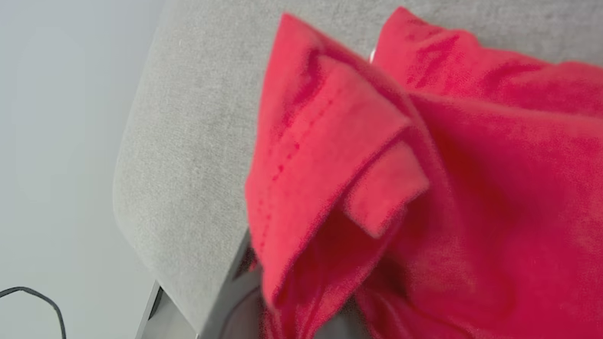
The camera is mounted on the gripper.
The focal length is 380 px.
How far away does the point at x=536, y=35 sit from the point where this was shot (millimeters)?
130 millimeters.

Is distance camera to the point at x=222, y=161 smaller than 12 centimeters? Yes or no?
No.

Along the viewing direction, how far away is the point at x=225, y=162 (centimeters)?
25.9 centimeters.

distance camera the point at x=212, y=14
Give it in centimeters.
33.8 centimeters.

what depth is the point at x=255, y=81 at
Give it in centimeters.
25.3 centimeters.

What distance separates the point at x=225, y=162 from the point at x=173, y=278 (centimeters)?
10.6 centimeters.

